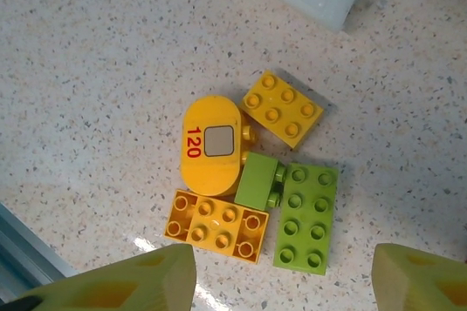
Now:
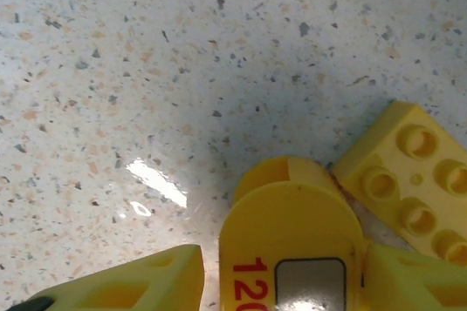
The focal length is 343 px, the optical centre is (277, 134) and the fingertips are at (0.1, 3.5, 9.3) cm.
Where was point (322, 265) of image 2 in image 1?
[223, 129]
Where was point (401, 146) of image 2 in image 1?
[263, 84]
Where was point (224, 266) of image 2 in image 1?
[184, 131]
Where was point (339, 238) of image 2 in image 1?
[231, 117]
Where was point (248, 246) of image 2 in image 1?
[194, 121]
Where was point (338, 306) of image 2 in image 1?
[230, 148]
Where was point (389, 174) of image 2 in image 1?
[256, 94]
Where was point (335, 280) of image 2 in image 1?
[229, 136]
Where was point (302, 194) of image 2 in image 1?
[216, 99]
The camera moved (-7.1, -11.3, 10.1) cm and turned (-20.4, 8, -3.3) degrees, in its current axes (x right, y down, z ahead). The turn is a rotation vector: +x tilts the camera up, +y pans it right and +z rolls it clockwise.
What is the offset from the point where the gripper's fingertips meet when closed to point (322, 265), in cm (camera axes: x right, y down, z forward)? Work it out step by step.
Match in image 1: (223, 129)
Lens distortion: small
Without the rotation = (223, 129) rotated by (20.4, -8, 3.3) degrees = (170, -7)
Disparity in y = -7 - 265 = -272 px
Pixels from centre = -7 - 134 = -141 px
Depth = (focal length * move down - pixels from centre * move ahead) / disparity = (343 * (-11.3) - (-141) * 10.1) / (-272) = (-3875.9 - (-1424.1)) / (-272) = -2451.8 / (-272) = 9.0 cm
Right of the camera = (x - centre x) * depth / focal length = (322 - 277) * 9.0 / 343 = 1.2 cm
Down from the camera = (y - centre y) * depth / focal length = (265 - 134) * 9.0 / 343 = 3.4 cm
Offset = (right, down, depth) - fingertips = (1.2, 3.4, 9.0) - (0.1, 3.5, 9.3) = (1.1, -0.1, -0.3) cm
Between the fingers? yes
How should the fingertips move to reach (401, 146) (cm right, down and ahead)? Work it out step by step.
Match in image 1: (263, 84)
Lens distortion: small
Without the rotation = (263, 84) rotated by (20.4, -8, 3.3) degrees = (216, -58)
Disparity in y = -58 - 146 = -204 px
Pixels from centre = -58 - 134 = -192 px
Depth = (focal length * move down - pixels from centre * move ahead) / disparity = (343 * (-11.3) - (-192) * 10.1) / (-204) = (-3875.9 - (-1939.2)) / (-204) = -1936.7 / (-204) = 9.5 cm
Right of the camera = (x - centre x) * depth / focal length = (401 - 277) * 9.5 / 343 = 3.4 cm
Down from the camera = (y - centre y) * depth / focal length = (146 - 134) * 9.5 / 343 = 0.3 cm
Offset = (right, down, depth) - fingertips = (3.4, 0.3, 9.5) - (0.1, 3.5, 9.3) = (3.3, -3.2, 0.2) cm
Between the fingers? no
